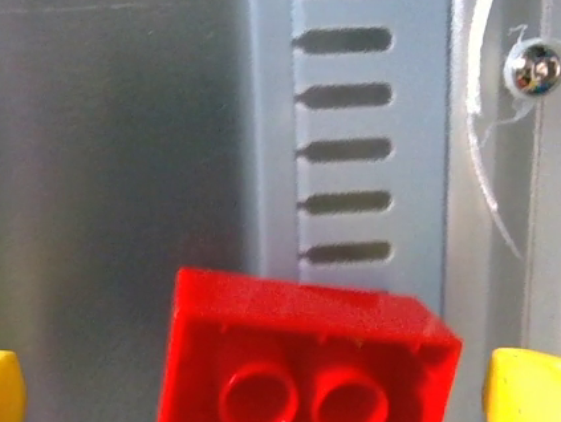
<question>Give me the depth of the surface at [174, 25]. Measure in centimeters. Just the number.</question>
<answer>10</answer>
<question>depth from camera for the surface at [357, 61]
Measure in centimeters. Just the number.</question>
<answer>10</answer>
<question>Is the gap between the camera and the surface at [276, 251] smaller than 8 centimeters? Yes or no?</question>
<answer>No</answer>
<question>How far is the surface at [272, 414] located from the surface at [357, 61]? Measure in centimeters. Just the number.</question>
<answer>7</answer>
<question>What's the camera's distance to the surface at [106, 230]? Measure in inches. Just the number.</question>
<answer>4</answer>
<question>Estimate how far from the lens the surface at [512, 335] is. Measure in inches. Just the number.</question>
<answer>5</answer>
